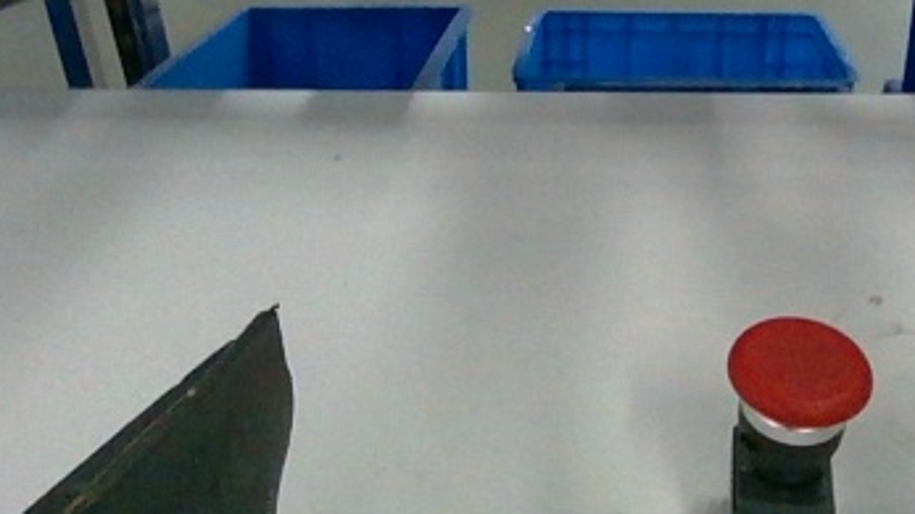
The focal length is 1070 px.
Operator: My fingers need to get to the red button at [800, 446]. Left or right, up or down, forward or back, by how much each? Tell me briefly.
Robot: Roughly 0.040 m right, 0.143 m down and 0.127 m forward.
